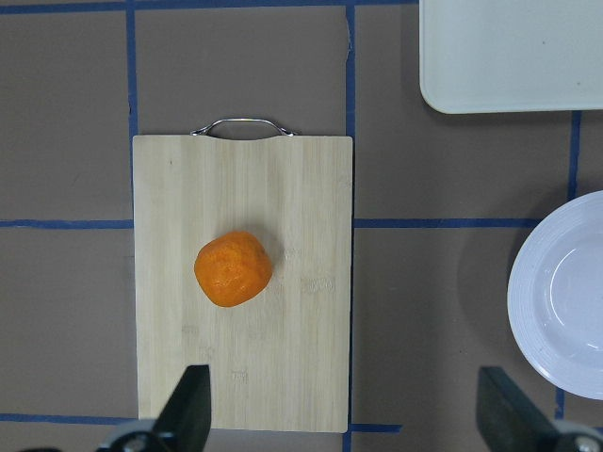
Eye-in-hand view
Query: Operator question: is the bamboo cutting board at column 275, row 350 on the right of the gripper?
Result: nope
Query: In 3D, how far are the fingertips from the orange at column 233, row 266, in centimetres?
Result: Approximately 27.2 cm.
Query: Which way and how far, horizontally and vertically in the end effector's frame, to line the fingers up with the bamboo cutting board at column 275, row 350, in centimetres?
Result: Go 4.7 cm to the left and 11.9 cm down.
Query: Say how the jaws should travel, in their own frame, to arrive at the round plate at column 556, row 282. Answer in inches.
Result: In the end effector's own frame, reaching the round plate at column 556, row 282 takes a move of 10.2 in to the right, 1.4 in down and 12.3 in forward.
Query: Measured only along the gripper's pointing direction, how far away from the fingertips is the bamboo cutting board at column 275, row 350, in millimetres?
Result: Close to 323 mm.
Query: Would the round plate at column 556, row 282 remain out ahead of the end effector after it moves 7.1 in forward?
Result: yep
